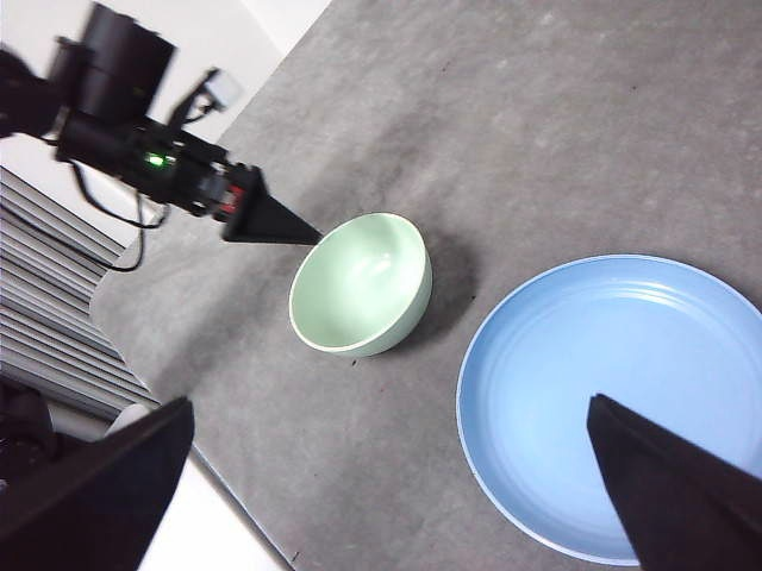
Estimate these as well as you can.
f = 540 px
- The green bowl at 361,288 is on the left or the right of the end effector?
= left
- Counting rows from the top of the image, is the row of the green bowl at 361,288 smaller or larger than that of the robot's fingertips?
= smaller
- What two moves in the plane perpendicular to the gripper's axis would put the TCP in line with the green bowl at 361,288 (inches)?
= 1.1 to the left and 4.6 down
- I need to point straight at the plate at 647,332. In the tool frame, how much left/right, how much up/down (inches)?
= 6.9 to the right and 3.6 down
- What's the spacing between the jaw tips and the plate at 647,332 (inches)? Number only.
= 11.9
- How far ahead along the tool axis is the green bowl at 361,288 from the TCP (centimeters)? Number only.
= 37.0
